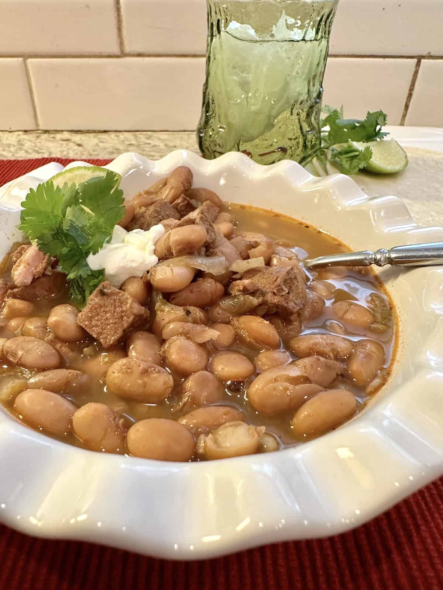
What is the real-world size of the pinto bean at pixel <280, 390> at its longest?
1.9 cm
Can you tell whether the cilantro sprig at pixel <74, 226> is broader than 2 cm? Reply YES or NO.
YES
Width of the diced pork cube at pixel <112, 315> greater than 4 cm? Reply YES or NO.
NO
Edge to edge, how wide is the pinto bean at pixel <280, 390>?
1.2 cm
